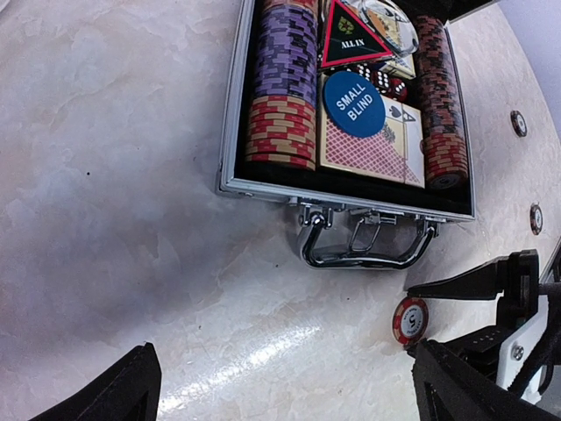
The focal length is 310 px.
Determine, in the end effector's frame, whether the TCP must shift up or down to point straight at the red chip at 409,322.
Down
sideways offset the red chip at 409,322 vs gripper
Right: 10.3 cm
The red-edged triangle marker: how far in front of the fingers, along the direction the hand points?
Approximately 15.6 cm
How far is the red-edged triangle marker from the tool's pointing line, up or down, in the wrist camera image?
Up: 10.9 cm
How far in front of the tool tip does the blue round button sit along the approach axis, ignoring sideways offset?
Approximately 13.8 cm
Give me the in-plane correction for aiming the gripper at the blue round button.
Right: 4.6 cm, then up: 6.7 cm
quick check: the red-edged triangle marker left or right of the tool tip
Right
